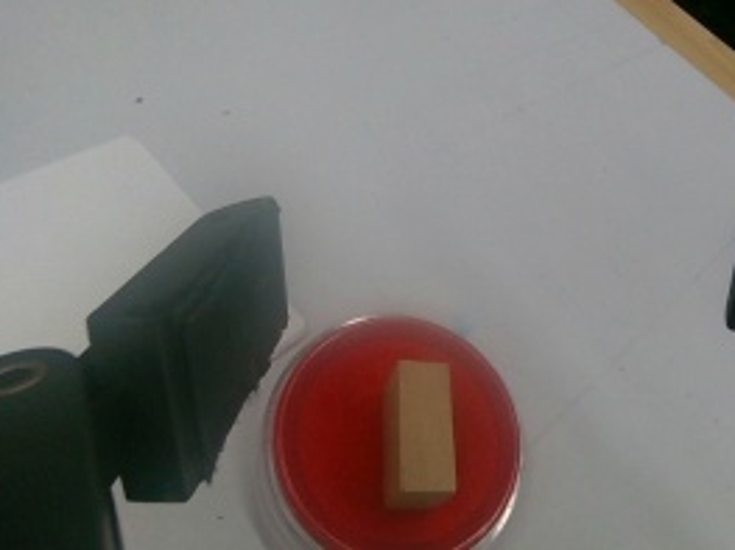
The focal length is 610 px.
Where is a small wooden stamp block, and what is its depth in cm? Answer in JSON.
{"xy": [420, 428], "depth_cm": 16.1}
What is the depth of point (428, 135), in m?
0.282
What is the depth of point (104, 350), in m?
0.063
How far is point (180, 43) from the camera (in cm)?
26.9
